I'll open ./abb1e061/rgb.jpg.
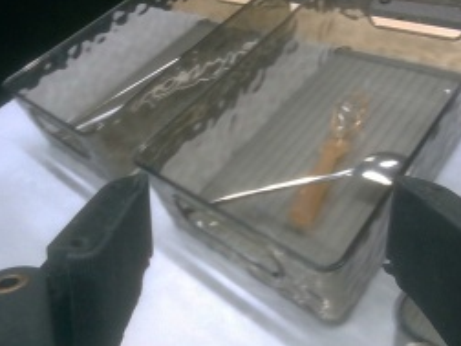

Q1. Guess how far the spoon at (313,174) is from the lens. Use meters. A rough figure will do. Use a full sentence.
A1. The camera is separated from the spoon at (313,174) by 0.31 metres.

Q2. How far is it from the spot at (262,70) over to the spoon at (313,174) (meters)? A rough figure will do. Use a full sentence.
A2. From the spot at (262,70) to the spoon at (313,174) it is 0.10 metres.

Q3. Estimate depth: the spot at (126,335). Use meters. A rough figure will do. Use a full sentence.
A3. The distance between the lens and the spot at (126,335) is 0.26 metres.

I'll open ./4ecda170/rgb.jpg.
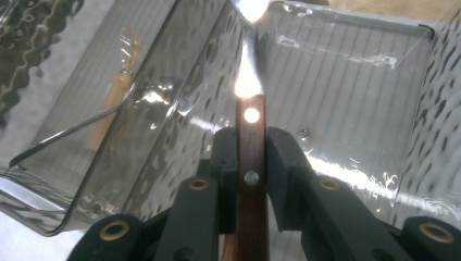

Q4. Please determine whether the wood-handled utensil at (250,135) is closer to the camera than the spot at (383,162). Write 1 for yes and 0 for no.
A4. 1

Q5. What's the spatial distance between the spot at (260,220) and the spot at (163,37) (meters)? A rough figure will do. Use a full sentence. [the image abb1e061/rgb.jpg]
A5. The Euclidean distance from the spot at (260,220) to the spot at (163,37) measures 0.30 metres.

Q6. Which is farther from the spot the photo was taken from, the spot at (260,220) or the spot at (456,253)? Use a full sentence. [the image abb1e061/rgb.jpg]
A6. Between the spot at (260,220) and the spot at (456,253), the object deeper in the scene is the spot at (260,220).

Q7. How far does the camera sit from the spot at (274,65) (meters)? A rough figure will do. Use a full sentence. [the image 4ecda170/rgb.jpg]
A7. Relative to the camera, the spot at (274,65) sits at a depth of 0.22 metres.

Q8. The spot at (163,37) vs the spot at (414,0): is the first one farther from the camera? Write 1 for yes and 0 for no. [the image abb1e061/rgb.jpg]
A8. 1

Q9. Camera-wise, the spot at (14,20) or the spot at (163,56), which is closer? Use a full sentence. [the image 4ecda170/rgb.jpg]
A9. For the spot at (14,20) versus the spot at (163,56), closer to the camera is the spot at (163,56).

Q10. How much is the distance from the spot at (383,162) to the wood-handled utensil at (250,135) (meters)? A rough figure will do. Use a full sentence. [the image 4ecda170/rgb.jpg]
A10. The real-world distance between the spot at (383,162) and the wood-handled utensil at (250,135) is approximately 0.15 metres.

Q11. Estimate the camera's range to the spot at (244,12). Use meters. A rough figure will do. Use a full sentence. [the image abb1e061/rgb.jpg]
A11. Relative to the camera, the spot at (244,12) sits at a depth of 0.37 metres.

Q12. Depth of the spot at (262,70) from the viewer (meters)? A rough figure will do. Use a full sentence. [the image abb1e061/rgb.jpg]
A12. Seen from the camera, the spot at (262,70) lies at a depth of 0.33 metres.

